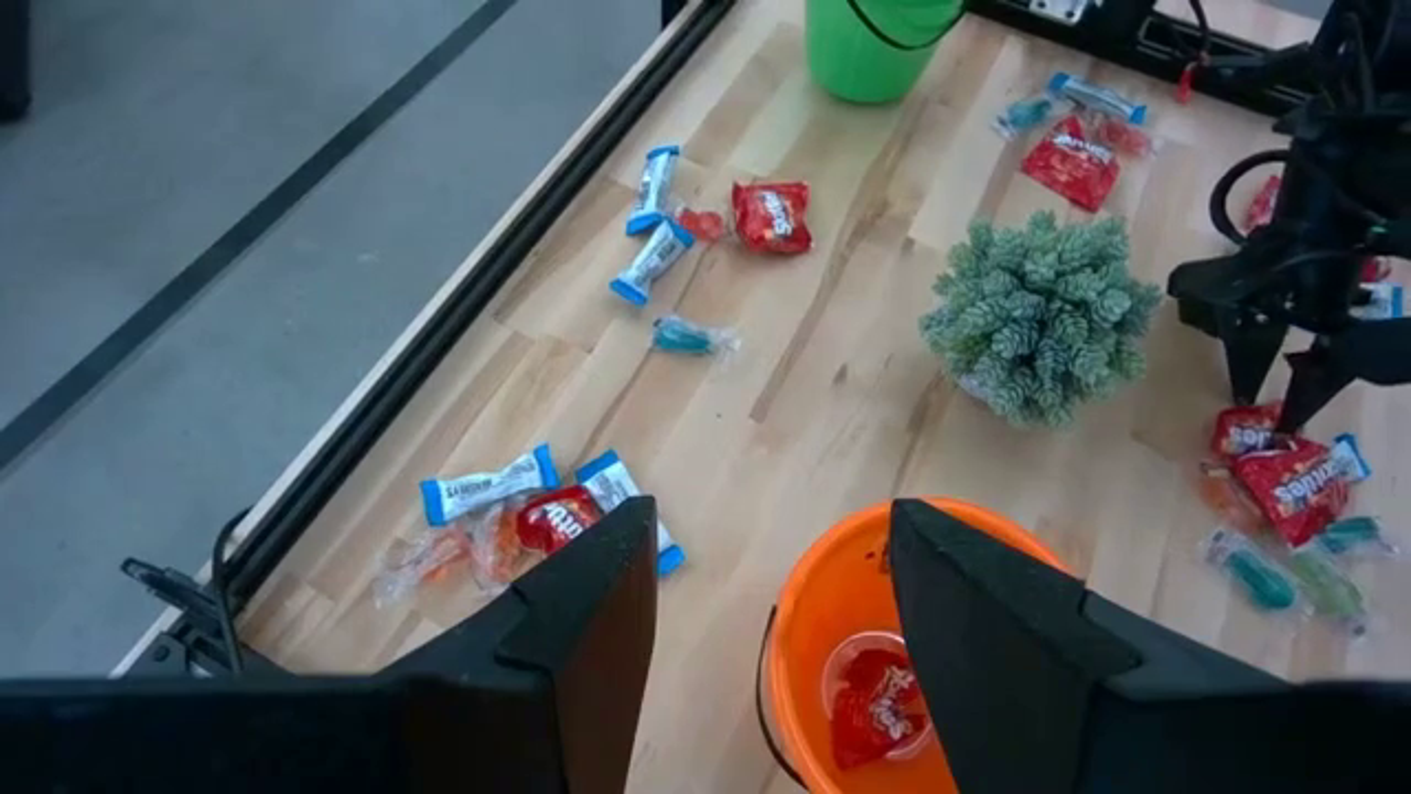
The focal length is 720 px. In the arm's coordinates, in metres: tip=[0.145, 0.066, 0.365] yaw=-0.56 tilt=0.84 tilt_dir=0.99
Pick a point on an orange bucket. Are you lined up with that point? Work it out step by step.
Orange bucket: at (825, 574)
Spot straight below the gripper: (713, 725)
Gap right in the image ≈ 0.057 m
Gap up in the image ≈ 0.066 m
Image right, in the arm's axes = (cos(yaw), sin(yaw)) = (cos(-0.56), sin(-0.56)) = (0.847, -0.531)
Image up, in the arm's axes = (-sin(yaw), cos(yaw)) = (0.531, 0.847)
Move = gap right × image right + gap up × image up = 0.057 × (0.847, -0.531) + 0.066 × (0.531, 0.847) = (0.083, 0.026) m
Target = tip + move = (0.145, 0.066) + (0.083, 0.026) = (0.228, 0.092) m
Length of the move = √(0.083² + 0.026²) = 0.087 m
Lined up (within 0.02 m)? 0.087 ≥ 0.02, so no
